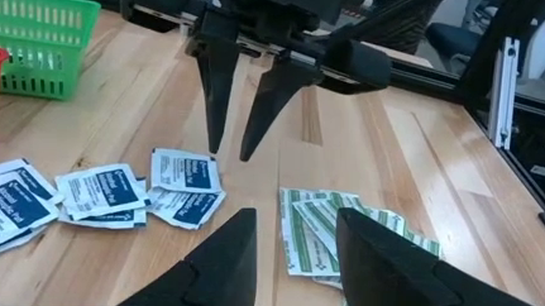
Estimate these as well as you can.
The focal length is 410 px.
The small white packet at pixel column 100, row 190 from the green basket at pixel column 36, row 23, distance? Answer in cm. 22.3 cm
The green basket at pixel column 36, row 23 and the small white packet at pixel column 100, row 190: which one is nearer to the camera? the small white packet
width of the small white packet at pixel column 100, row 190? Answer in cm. 4.5 cm
